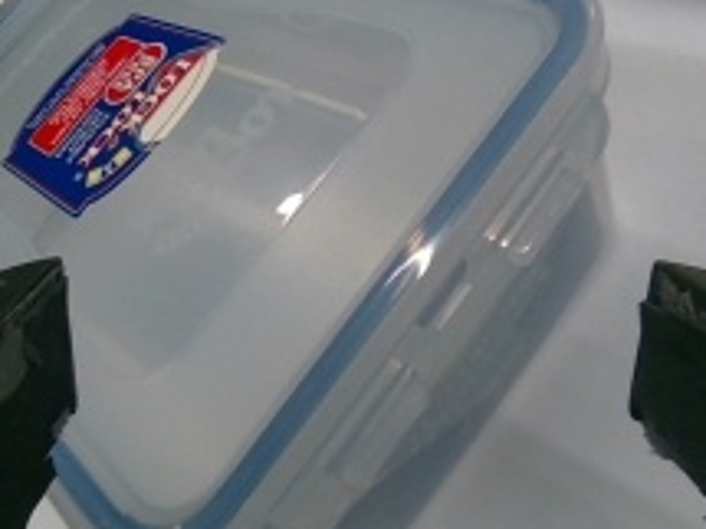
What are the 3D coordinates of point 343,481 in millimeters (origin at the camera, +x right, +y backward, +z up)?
(-2, -109, -33)

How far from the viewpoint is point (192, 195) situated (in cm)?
13.4

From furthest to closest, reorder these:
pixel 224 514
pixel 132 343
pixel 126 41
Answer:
pixel 126 41
pixel 132 343
pixel 224 514

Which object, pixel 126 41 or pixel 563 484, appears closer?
pixel 563 484

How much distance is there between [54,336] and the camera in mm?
83

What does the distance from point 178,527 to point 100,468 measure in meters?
0.02

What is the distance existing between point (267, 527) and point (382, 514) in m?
0.07

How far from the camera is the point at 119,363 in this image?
122mm

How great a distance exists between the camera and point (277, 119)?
135mm

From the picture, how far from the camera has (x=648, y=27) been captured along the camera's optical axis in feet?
0.65

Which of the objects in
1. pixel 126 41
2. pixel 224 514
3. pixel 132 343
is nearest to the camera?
pixel 224 514

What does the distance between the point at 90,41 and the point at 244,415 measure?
123 mm

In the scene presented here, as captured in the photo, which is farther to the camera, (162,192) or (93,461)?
(162,192)

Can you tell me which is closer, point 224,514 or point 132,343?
point 224,514

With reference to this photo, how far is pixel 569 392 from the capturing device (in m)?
0.16

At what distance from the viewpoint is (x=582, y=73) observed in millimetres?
116

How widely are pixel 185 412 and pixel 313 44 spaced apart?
0.249ft

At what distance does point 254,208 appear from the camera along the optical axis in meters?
0.13

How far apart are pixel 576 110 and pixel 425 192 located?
2.8cm

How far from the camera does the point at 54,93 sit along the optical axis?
17.7cm

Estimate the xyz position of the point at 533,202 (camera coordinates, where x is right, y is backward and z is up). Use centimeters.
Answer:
(2.9, -11.9, 1.0)

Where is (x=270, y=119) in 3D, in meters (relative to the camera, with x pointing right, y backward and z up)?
(-0.016, -0.136, 0.028)

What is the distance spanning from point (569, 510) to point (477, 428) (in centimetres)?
2.6
